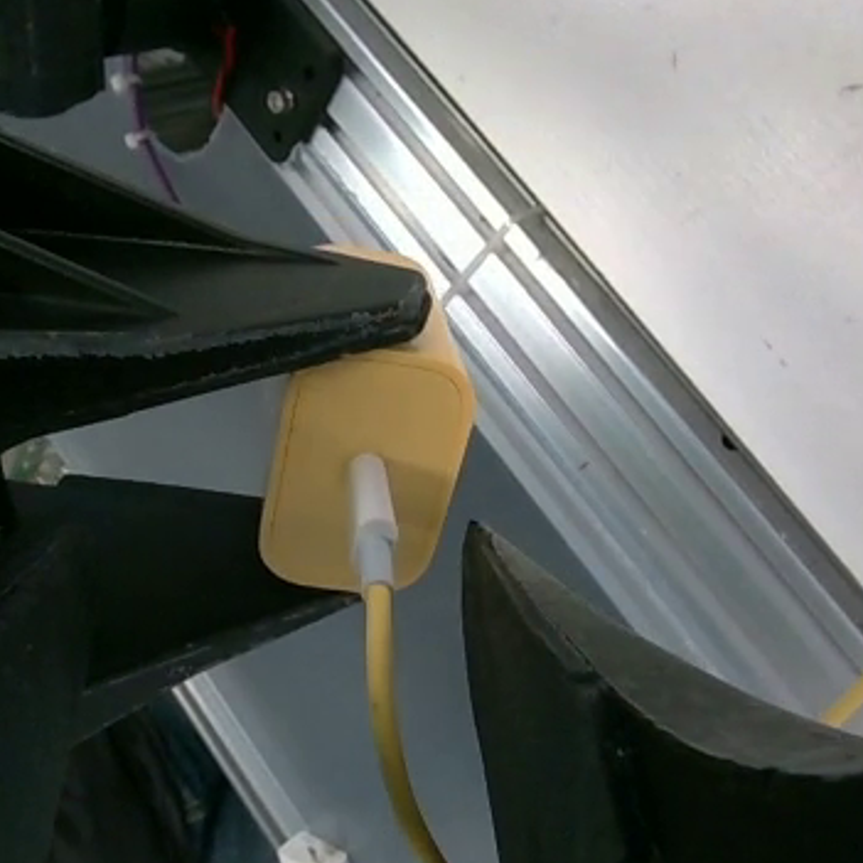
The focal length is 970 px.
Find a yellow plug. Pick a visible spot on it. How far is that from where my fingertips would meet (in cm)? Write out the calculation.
Where the fingertips would meet: pixel (274, 543), depth ≈ 14.9 cm
Yellow plug: pixel (397, 404), depth ≈ 13.8 cm
Forward = object depth - fingertip depth = 13.8 - 14.9 = -1.1 cm
Right of the fingertips ≈ 1.8 cm
Down from the fingertips ≈ -2.1 cm
Total distance = √(forward² + right² + down²) = √((-1.1)² + 1.8² + (-2.1)²) = 3.0 cm
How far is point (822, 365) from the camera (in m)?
0.329
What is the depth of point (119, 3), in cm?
42.8
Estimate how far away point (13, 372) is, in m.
0.113
